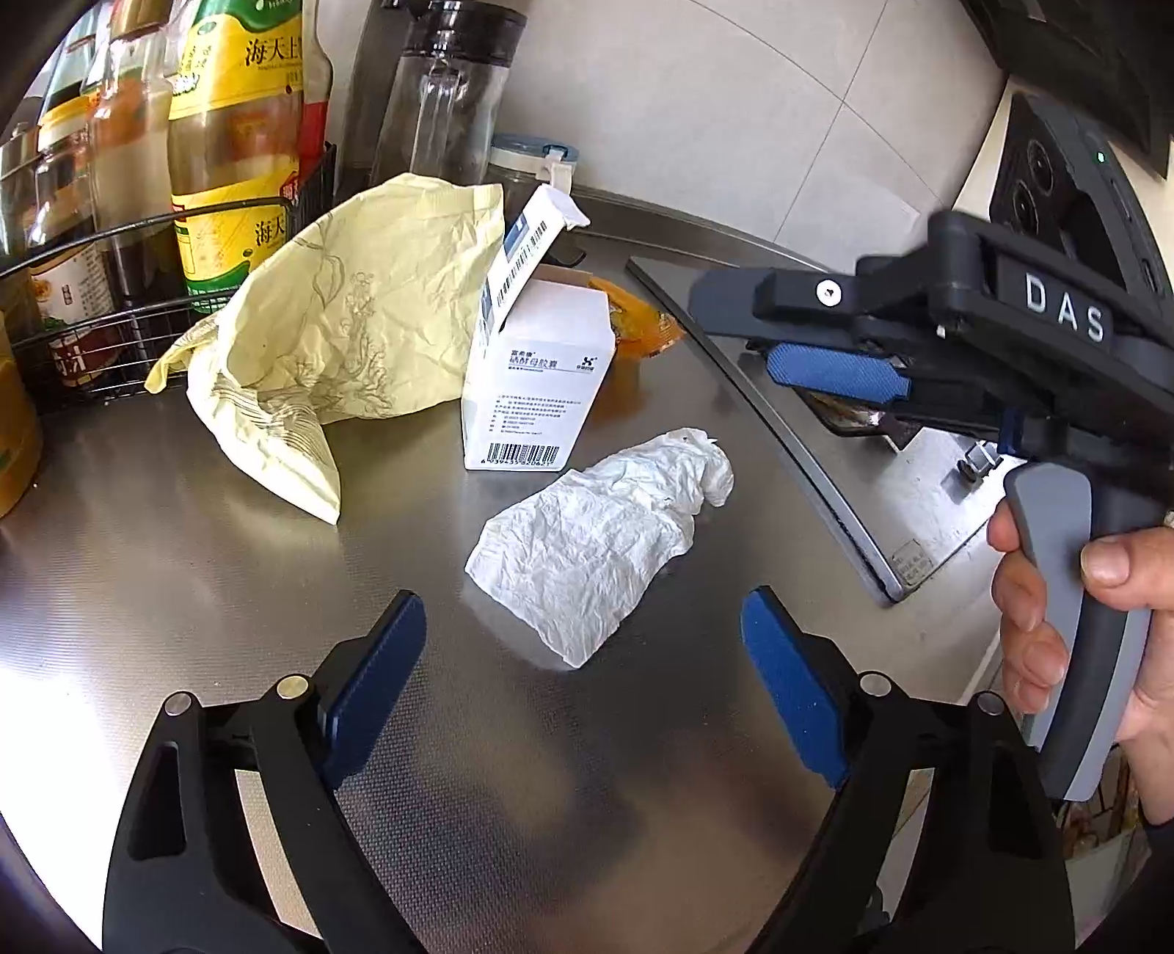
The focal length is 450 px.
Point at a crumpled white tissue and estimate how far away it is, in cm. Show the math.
Location: (610, 544)
Edge pixels: (558, 479), (659, 570)
Apparent size = sqrt((659 - 558)^2 + (570 - 479)^2) = 136 px
True size: about 5.6 cm
Depth = focal length * true size / apparent size = 450 * 5.6 / 136 = 18.5 cm
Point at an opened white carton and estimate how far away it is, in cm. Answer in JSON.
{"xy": [536, 375], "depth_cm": 16.0}
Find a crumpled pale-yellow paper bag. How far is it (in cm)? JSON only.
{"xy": [345, 331], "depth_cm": 15.8}
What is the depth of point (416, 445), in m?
0.194
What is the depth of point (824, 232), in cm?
62.1
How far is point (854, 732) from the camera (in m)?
0.062
